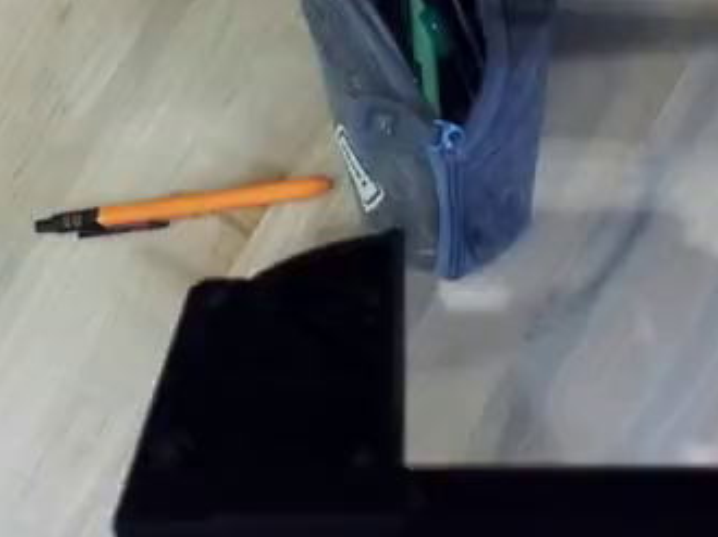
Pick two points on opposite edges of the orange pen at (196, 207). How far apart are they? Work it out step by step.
Physical span ≈ 14.5 cm
Edge pixels: (38, 231), (331, 187)
Span in pixels = √((331 - 38)² + (231 - 187)²) = 296 px
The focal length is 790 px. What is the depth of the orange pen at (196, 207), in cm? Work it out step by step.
Distance from the camera = focal length × physical span / span in pixels = 790 × 14.5 / 296 = 38.7 cm
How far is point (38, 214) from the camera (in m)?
0.396
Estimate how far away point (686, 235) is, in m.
0.373
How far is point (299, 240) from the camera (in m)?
0.385
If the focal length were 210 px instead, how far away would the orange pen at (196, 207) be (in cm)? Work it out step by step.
Distance from the camera = focal length × physical span / span in pixels = 210 × 14.5 / 296 = 10.3 cm
